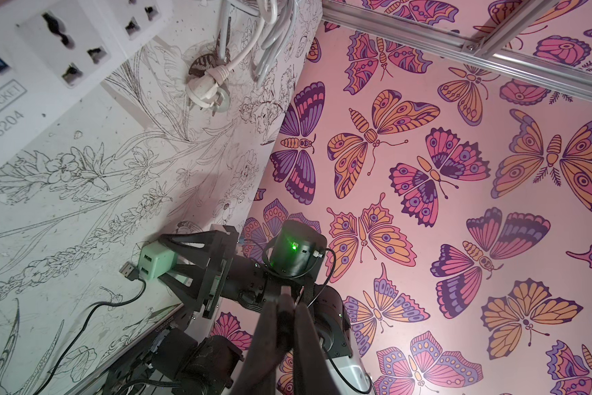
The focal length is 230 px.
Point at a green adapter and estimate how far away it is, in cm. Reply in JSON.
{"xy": [155, 260], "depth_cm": 29.2}
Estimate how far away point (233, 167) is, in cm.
45.1
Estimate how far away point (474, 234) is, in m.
0.583
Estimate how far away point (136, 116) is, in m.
0.218
